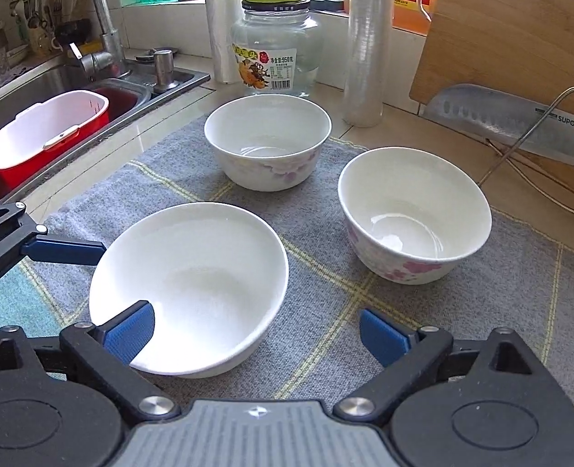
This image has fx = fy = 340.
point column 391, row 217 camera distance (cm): 26.8
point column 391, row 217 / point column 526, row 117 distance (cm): 16.8
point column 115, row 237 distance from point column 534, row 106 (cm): 39.2
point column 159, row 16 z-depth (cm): 54.6
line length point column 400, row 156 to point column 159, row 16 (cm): 58.5
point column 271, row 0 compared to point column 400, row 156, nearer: point column 400, row 156
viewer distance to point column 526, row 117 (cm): 24.4
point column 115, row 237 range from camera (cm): 26.0
